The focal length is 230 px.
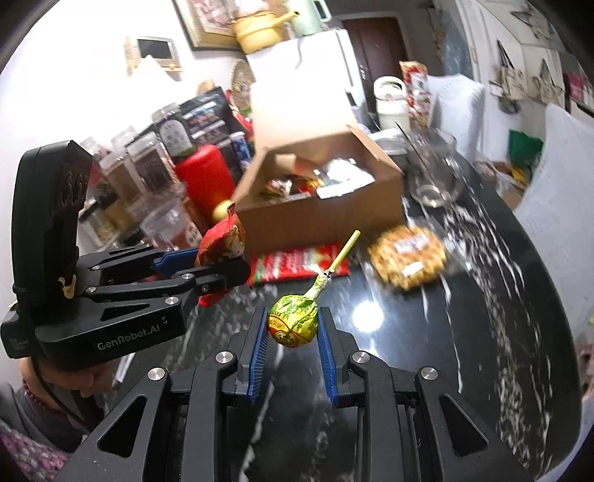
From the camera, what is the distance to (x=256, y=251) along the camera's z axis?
13.27 inches

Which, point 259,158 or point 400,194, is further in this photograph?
point 259,158

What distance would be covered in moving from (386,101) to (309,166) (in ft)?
1.223

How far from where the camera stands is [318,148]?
449mm

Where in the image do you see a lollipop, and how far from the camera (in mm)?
(293, 323), 108 mm

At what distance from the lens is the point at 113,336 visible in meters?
0.072

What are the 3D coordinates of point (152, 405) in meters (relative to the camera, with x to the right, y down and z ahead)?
(-0.041, 0.045, 0.047)

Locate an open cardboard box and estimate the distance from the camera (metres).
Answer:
[323, 219], 0.289 metres

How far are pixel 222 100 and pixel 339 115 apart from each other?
0.269 metres

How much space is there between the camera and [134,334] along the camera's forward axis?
0.257ft

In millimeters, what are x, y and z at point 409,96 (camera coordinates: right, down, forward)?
(374, -503, 533)

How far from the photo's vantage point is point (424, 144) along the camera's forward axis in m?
0.252

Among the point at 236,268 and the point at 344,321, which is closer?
the point at 236,268

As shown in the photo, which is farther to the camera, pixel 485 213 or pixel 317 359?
pixel 485 213

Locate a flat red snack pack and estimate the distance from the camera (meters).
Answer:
(297, 263), 0.298 meters

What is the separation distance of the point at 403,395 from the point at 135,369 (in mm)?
346

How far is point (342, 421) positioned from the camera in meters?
0.154

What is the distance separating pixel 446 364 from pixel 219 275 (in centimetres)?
21.0

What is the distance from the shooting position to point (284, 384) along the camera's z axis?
0.642 feet

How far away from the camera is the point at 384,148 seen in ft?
1.469

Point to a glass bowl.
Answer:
(434, 178)
